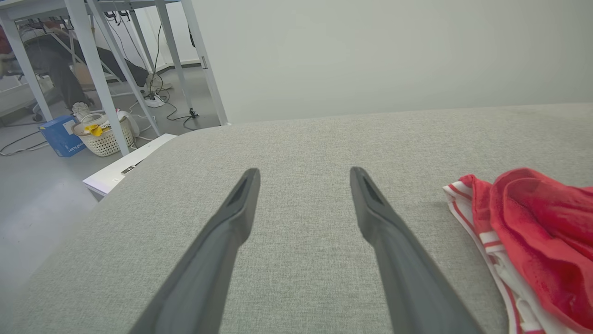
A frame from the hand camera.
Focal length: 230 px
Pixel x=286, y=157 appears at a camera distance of 31.5cm.
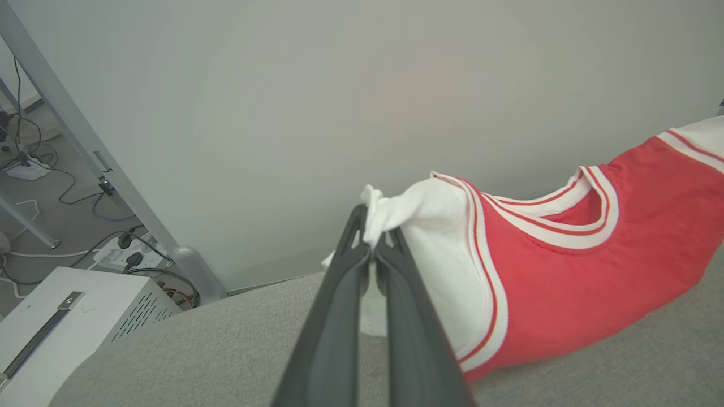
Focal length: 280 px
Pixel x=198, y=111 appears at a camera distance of 34.1cm.
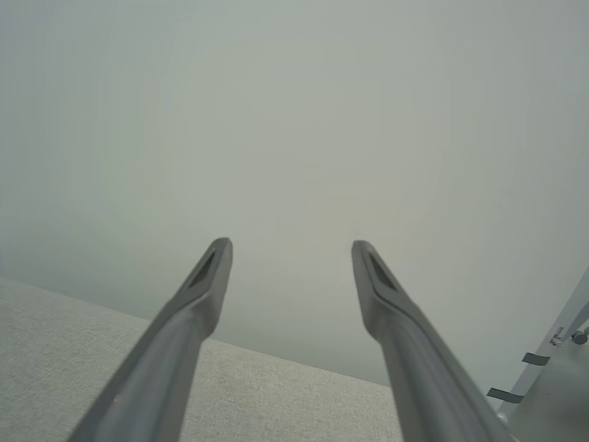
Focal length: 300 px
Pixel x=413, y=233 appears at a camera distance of 48.8cm.
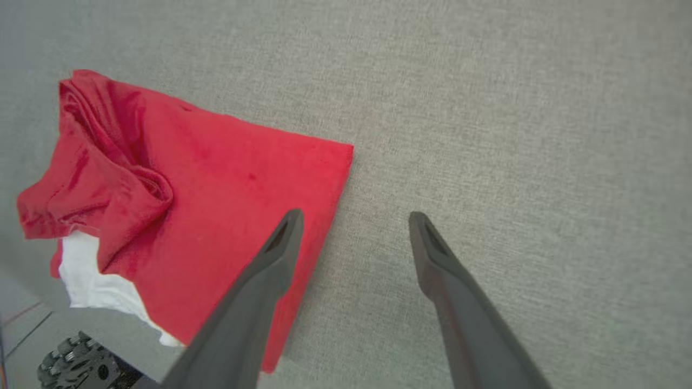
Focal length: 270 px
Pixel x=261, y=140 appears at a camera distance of 17.3cm.
